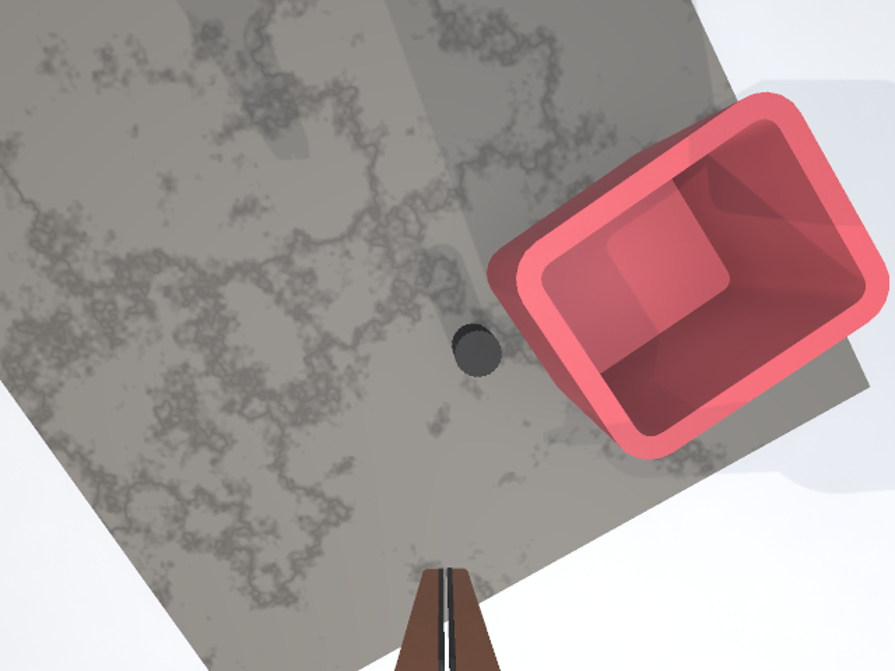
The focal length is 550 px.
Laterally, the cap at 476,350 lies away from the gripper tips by 1.3cm right.
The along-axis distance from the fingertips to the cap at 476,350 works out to 6.9cm.
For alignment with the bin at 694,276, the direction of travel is right.
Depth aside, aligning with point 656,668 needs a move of 10.3cm right and 11.1cm down.
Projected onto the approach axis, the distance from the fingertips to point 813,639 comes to 9.7cm.
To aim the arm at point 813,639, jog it 17.9cm right and 9.8cm down.
